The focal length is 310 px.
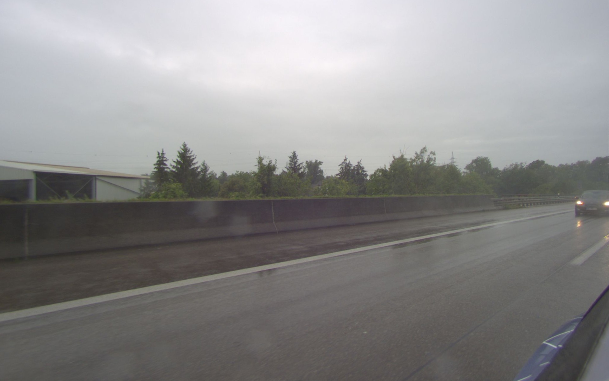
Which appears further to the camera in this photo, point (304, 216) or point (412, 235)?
point (304, 216)

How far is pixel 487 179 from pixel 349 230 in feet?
99.0

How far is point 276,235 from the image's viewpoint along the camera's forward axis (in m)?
10.5

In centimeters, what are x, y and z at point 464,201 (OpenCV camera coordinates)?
(1080, 90, 2074)

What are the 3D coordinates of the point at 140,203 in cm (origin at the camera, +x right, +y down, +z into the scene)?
(-426, 43, 840)

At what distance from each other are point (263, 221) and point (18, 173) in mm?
35779

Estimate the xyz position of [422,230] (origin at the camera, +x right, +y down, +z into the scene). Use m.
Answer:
(4.50, 1.55, 11.56)

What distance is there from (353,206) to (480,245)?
19.3 feet

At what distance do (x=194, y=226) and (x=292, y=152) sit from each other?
4186cm

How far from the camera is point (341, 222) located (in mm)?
13057

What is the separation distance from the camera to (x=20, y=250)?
6643 mm

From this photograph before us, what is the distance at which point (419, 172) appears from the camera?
2941cm

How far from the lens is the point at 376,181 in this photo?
39.5 meters

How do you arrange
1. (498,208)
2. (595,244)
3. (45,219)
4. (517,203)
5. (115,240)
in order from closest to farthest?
(45,219) → (115,240) → (595,244) → (498,208) → (517,203)

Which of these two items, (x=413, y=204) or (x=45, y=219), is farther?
(x=413, y=204)

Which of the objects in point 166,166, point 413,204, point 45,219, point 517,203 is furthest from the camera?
point 166,166

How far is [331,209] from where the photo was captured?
42.3 feet

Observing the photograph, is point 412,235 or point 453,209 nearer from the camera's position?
point 412,235

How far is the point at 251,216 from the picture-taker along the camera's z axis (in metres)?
10.5

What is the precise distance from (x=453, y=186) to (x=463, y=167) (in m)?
2.81

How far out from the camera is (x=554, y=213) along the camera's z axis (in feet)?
67.1

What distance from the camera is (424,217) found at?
1706 cm

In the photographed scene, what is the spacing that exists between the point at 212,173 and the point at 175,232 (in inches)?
1590
